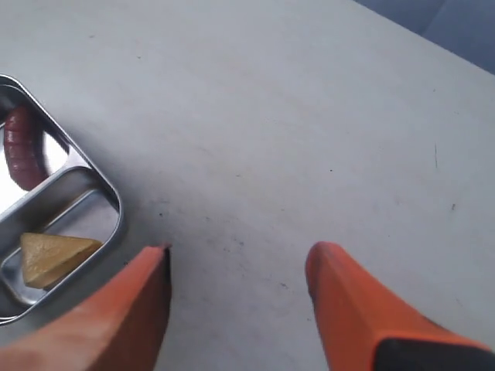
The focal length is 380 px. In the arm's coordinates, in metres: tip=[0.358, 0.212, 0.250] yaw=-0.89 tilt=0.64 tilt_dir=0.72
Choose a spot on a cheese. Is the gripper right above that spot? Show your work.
Cheese: pixel (50, 256)
Going straight down, the gripper lands at: (245, 278)
Offset right in the image: about -0.175 m
Offset up in the image: about 0.016 m
Image right, in the arm's axes = (cos(yaw), sin(yaw)) = (cos(-0.89), sin(-0.89)) = (0.629, -0.777)
Image up, in the arm's axes = (-sin(yaw), cos(yaw)) = (0.777, 0.629)
Move = offset right * image right + offset up * image up = -0.175 * (0.629, -0.777) + 0.016 * (0.777, 0.629) = (-0.098, 0.146) m
Target = tip + move = (0.358, 0.212) + (-0.098, 0.146) = (0.260, 0.358) m
Distance to move = sqrt((-0.098)^2 + 0.146^2) = 0.176 m
Lined up (within 0.02 m)? 0.176 >= 0.02, so no
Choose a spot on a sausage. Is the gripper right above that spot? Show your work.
Sausage: pixel (23, 137)
Going straight down, the gripper lands at: (245, 278)
Offset right in the image: about -0.234 m
Offset up in the image: about 0.138 m
Image right, in the arm's axes = (cos(yaw), sin(yaw)) = (cos(-0.89), sin(-0.89)) = (0.629, -0.777)
Image up, in the arm's axes = (-sin(yaw), cos(yaw)) = (0.777, 0.629)
Move = offset right * image right + offset up * image up = -0.234 * (0.629, -0.777) + 0.138 * (0.777, 0.629) = (-0.040, 0.269) m
Target = tip + move = (0.358, 0.212) + (-0.040, 0.269) = (0.318, 0.481) m
Distance to move = sqrt((-0.040)^2 + 0.269^2) = 0.272 m
Lined up (within 0.02 m)? 0.272 >= 0.02, so no
